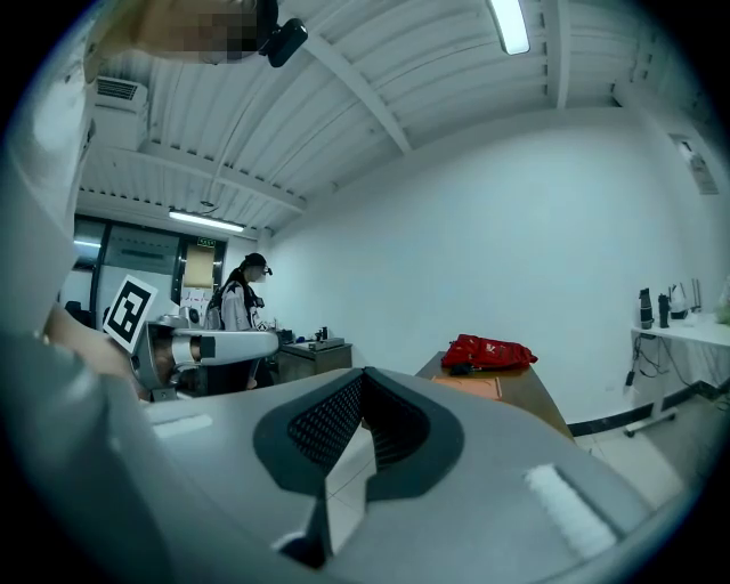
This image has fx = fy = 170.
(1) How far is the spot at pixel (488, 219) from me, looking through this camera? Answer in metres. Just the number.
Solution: 1.07
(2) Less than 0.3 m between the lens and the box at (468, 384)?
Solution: No
